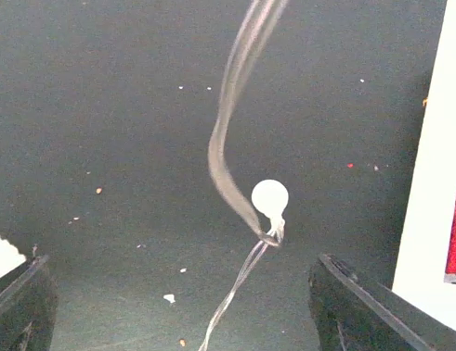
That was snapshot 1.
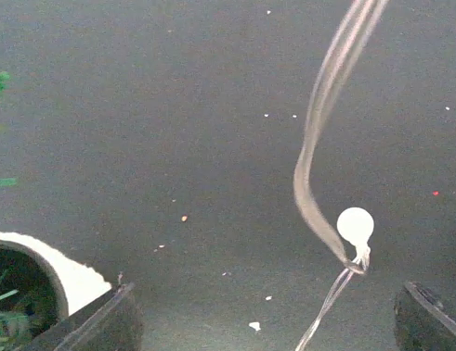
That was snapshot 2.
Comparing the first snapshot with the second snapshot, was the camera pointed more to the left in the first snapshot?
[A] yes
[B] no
[B]
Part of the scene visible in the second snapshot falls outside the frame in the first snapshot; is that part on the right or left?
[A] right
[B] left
[B]
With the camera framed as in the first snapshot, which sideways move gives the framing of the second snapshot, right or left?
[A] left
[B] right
[A]
